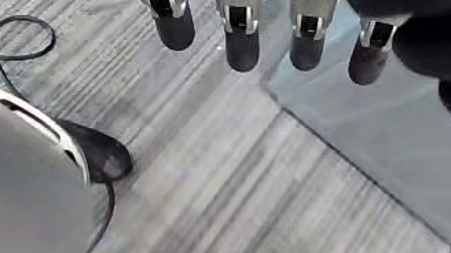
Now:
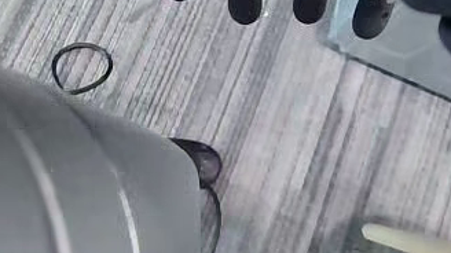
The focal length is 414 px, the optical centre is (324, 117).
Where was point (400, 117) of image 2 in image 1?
[316, 176]
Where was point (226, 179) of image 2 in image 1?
[129, 183]
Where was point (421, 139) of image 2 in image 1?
[331, 198]
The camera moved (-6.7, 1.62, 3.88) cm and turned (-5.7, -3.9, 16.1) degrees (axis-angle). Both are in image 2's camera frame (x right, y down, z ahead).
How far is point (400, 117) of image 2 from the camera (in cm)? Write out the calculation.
Same point in image 1: (316, 176)
Lens distortion: small
Without the rotation = (316, 176) rotated by (5.7, 3.9, -16.1) degrees = (355, 131)
Disparity in x = 355 − 400 = -45 px
Pixels from centre = 355 − 324 = 31 px
Depth = (focal length × move right − pixels from centre × move ahead) / disparity = (414 × (-6.7) − 31 × 3.88) / (-45) = (-2773.8 − 120.28) / (-45) = -2894.08 / (-45) = 64.3 cm
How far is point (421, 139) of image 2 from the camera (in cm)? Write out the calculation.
Same point in image 1: (331, 198)
Lens distortion: small
Without the rotation = (331, 198) rotated by (5.7, 3.9, -16.1) degrees = (375, 148)
Disparity in x = 375 − 421 = -46 px
Pixels from centre = 375 − 324 = 51 px
Depth = (focal length × move right − pixels from centre × move ahead) / disparity = (414 × (-6.7) − 51 × 3.88) / (-46) = (-2773.8 − 197.88) / (-46) = -2971.68 / (-46) = 64.6 cm
